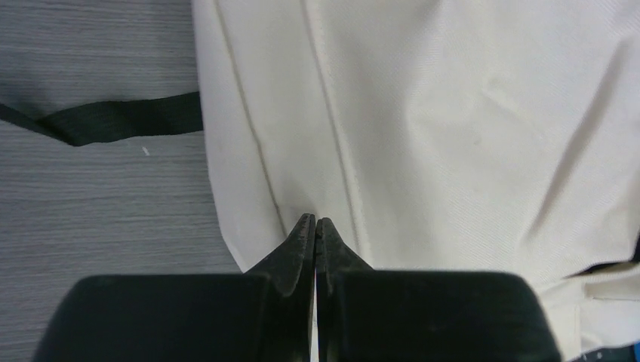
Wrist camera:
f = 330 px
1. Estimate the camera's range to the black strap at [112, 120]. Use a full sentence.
The range from the camera to the black strap at [112, 120] is 212 mm.
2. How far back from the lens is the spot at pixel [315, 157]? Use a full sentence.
From the lens, the spot at pixel [315, 157] is about 193 mm away.
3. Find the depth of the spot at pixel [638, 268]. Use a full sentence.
The range from the camera to the spot at pixel [638, 268] is 255 mm.
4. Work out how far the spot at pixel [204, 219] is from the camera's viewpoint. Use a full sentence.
The spot at pixel [204, 219] sits 239 mm from the camera.
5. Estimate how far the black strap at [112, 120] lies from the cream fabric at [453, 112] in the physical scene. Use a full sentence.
The actual distance between the cream fabric at [453, 112] and the black strap at [112, 120] is close to 218 mm.
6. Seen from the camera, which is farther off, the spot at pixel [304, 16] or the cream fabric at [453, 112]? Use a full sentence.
In this photo, of the spot at pixel [304, 16] and the cream fabric at [453, 112], the more distant one is the cream fabric at [453, 112].
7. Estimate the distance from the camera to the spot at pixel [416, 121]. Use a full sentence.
The photo places the spot at pixel [416, 121] at a depth of 188 mm.
